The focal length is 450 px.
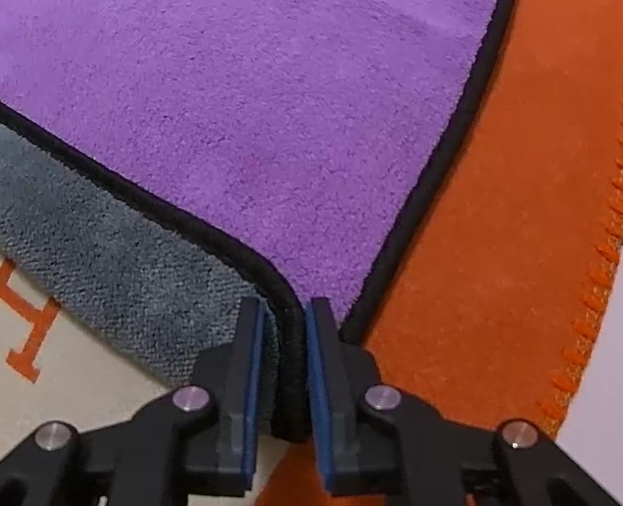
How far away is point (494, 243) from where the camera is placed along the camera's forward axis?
0.461 ft

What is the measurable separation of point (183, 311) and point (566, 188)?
13.7 centimetres

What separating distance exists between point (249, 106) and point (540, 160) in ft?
0.351

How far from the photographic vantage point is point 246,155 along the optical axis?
0.478 ft

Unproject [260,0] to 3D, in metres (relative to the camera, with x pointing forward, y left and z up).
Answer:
(0.159, 0.020, 0.101)

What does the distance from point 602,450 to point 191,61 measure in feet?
0.691

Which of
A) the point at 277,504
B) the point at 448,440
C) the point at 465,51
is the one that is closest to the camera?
the point at 448,440

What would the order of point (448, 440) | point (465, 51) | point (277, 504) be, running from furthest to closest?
point (465, 51), point (277, 504), point (448, 440)

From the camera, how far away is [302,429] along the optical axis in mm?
120

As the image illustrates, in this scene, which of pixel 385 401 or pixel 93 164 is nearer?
pixel 385 401

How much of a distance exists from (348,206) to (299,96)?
44 millimetres

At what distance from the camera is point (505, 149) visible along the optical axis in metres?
0.147

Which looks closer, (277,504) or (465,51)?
(277,504)

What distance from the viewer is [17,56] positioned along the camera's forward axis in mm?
162

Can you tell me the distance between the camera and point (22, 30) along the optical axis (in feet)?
0.541

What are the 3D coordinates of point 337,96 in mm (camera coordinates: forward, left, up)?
(149, -9, 54)

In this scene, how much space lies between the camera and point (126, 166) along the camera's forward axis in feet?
0.482

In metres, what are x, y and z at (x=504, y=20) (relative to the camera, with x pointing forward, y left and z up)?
(0.152, -0.081, 0.091)

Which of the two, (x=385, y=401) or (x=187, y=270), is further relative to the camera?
(x=187, y=270)

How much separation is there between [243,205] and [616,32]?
0.616 ft

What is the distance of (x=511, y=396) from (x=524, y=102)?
106mm

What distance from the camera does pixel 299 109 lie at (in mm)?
148

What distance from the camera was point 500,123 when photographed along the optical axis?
14.9cm
